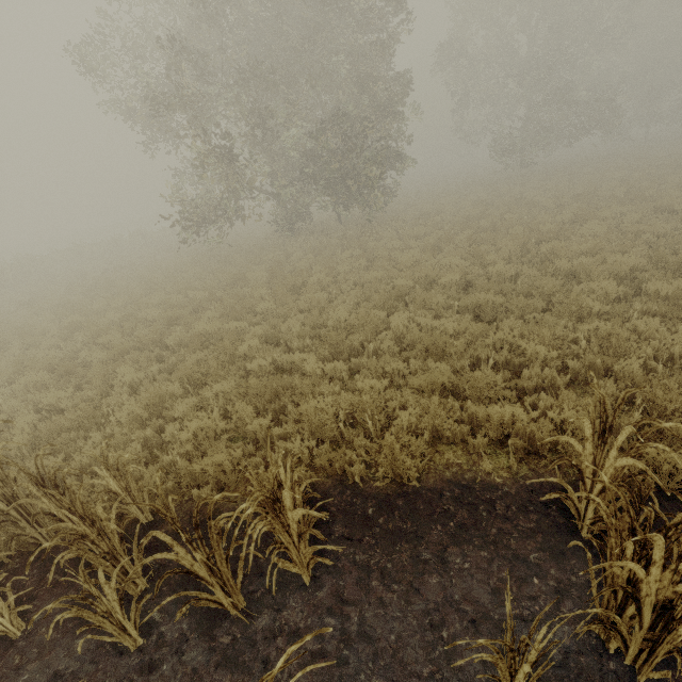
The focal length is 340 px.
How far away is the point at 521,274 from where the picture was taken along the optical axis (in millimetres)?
9586

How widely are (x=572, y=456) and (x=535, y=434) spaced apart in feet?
1.51

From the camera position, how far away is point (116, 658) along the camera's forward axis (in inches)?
131

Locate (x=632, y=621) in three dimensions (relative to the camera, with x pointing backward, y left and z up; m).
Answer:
(-2.50, -2.14, -2.06)

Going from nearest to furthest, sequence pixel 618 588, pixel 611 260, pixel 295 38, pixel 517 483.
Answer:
pixel 618 588 → pixel 517 483 → pixel 611 260 → pixel 295 38

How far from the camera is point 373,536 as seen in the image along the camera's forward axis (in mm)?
3943

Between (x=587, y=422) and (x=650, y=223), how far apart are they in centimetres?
1303

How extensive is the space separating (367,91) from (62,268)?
83.5 feet

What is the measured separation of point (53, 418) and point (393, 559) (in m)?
7.03

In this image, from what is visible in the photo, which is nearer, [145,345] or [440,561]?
[440,561]

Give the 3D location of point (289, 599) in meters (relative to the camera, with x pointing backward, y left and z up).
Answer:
(-3.53, 0.53, -2.67)

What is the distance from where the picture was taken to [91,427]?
6.61m

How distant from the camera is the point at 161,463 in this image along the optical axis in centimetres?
518

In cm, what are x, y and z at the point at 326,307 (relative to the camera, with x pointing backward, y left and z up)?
(-992, 42, 98)

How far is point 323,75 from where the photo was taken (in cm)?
1664

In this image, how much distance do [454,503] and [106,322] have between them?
1222cm

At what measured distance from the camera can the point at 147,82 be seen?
1322 centimetres

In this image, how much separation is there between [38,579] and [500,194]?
84.4ft

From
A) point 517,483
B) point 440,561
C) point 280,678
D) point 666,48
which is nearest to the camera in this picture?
point 280,678

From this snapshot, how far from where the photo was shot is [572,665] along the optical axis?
9.02 ft

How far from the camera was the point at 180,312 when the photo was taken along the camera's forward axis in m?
11.1

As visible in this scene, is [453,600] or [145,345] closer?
[453,600]
